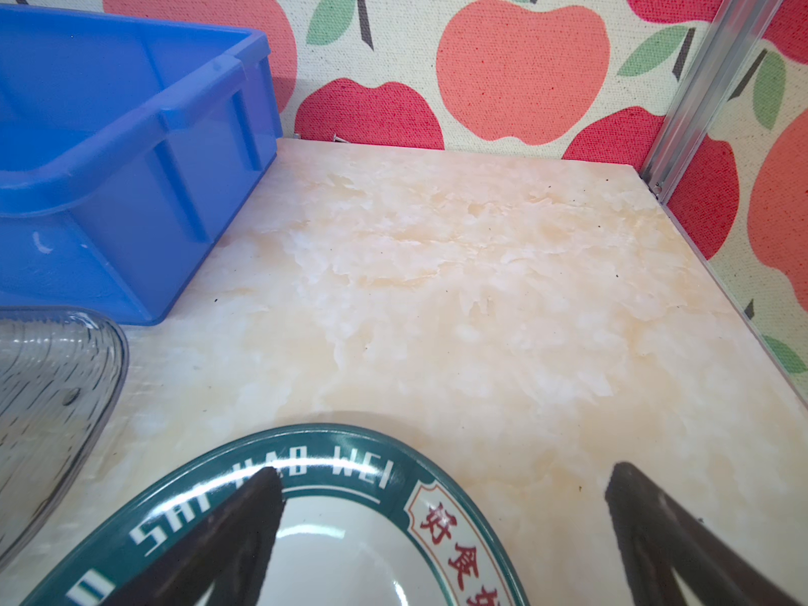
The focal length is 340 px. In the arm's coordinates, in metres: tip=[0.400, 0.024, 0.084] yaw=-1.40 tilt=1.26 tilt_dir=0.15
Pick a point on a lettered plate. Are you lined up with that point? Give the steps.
Lettered plate: at (387, 535)
Where the gripper would land if lowered vertically: (429, 538)
Offset right in the picture ≈ -0.018 m
Offset up in the picture ≈ 0.002 m
Picture right, in the arm's axes = (cos(yaw), sin(yaw)) = (cos(-1.40), sin(-1.40)) = (0.170, -0.985)
Picture up, in the arm's axes = (-sin(yaw), cos(yaw)) = (0.985, 0.170)
Move = offset right × picture right + offset up × picture up = -0.018 × (0.170, -0.985) + 0.002 × (0.985, 0.170) = (-0.001, 0.018) m
Target = tip + move = (0.400, 0.024) + (-0.001, 0.018) = (0.399, 0.042) m
Length of the move = √((-0.001)² + 0.018²) = 0.018 m
Lined up (within 0.02 m)? 0.018 < 0.02, so yes
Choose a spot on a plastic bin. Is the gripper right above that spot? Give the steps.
Plastic bin: at (117, 127)
Where the gripper would land if lowered vertically: (429, 538)
Offset right in the picture ≈ -0.156 m
Offset up in the picture ≈ 0.132 m
Picture right, in the arm's axes = (cos(yaw), sin(yaw)) = (cos(-1.40), sin(-1.40)) = (0.170, -0.985)
Picture up, in the arm's axes = (-sin(yaw), cos(yaw)) = (0.985, 0.170)
Move = offset right × picture right + offset up × picture up = -0.156 × (0.170, -0.985) + 0.132 × (0.985, 0.170) = (0.103, 0.176) m
Target = tip + move = (0.400, 0.024) + (0.103, 0.176) = (0.503, 0.200) m
Length of the move = √(0.103² + 0.176²) = 0.204 m
Lined up (within 0.02 m)? 0.204 ≥ 0.02, so no
